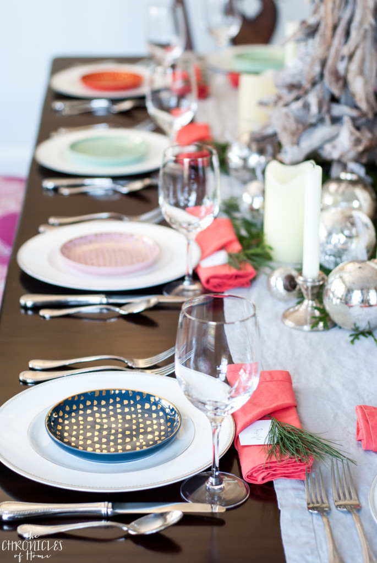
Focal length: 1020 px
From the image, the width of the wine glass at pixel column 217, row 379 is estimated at 0.08 m.
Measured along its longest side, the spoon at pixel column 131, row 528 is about 0.17 m.
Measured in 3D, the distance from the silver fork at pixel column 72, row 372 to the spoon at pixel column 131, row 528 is 0.29 m.
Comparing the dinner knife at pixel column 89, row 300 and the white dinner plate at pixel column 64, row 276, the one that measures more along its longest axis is the white dinner plate.
